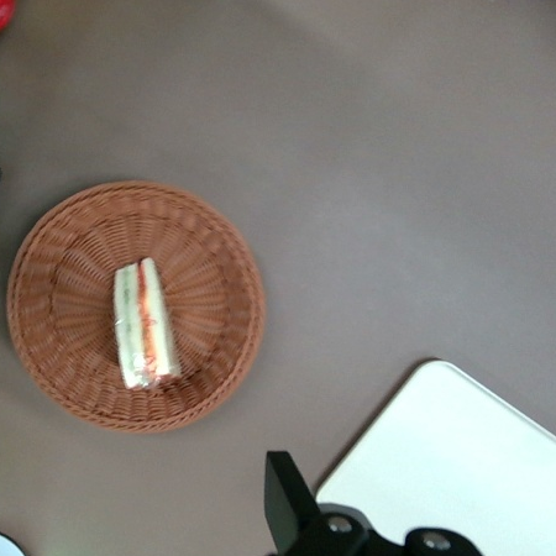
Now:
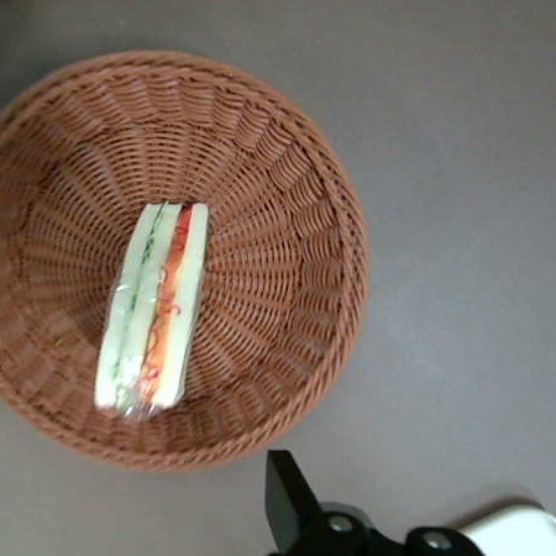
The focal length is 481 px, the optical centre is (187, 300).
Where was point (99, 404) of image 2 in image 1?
[131, 387]
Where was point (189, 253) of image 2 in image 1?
[150, 288]
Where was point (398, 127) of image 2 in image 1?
[243, 169]
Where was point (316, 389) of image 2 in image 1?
[254, 338]
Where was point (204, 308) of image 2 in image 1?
[174, 316]
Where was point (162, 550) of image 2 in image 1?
[215, 485]
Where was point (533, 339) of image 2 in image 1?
[380, 257]
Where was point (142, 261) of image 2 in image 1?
[125, 302]
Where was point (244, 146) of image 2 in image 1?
[159, 215]
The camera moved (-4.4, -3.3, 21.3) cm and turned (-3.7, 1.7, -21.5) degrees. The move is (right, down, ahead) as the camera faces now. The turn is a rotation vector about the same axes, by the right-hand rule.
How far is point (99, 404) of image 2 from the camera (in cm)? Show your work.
In image 1: (131, 387)
Lens distortion: small
With the camera's turn undone = (131, 387) rotated by (3.7, -1.7, 21.5) degrees = (95, 327)
Shift in y = 327 − 404 = -77 px
Pixels from centre = 327 − 300 = 27 px
Depth = (focal length × move down − pixels from centre × move ahead) ÷ shift = (481 × (-3.3) − 27 × 21.3) ÷ (-77) = (-1587.3 − 575.1) ÷ (-77) = -2162.4 ÷ (-77) = 28.1 cm
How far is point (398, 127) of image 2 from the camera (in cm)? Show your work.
In image 1: (243, 169)
Lens distortion: small
With the camera's turn undone = (243, 169) rotated by (3.7, -1.7, 21.5) degrees = (280, 164)
Shift in x = 280 − 398 = -118 px
Pixels from centre = 280 − 187 = 93 px
Depth = (focal length × move right − pixels from centre × move ahead) ÷ shift = (481 × (-4.4) − 93 × 21.3) ÷ (-118) = (-2116.4 − 1980.9) ÷ (-118) = -4097.3 ÷ (-118) = 34.7 cm
